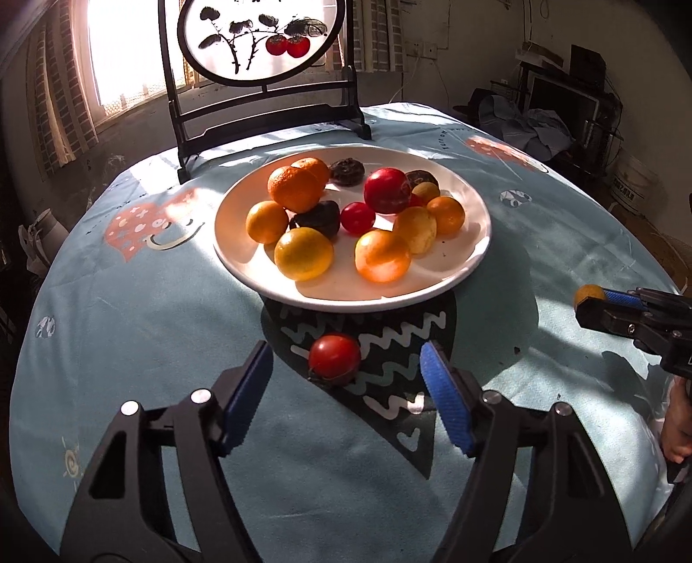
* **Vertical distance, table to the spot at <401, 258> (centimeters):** 3.1
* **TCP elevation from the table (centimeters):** 3.4
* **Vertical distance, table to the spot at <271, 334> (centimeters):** 0.0
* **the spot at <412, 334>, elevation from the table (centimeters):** 0.0
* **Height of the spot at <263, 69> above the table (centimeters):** 14.7
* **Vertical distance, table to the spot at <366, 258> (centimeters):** 3.2
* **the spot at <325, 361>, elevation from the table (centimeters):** 2.0
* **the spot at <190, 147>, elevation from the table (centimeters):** 3.3
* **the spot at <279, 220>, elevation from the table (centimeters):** 3.2
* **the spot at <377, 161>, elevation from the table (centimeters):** 1.8
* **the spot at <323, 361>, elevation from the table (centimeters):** 2.0
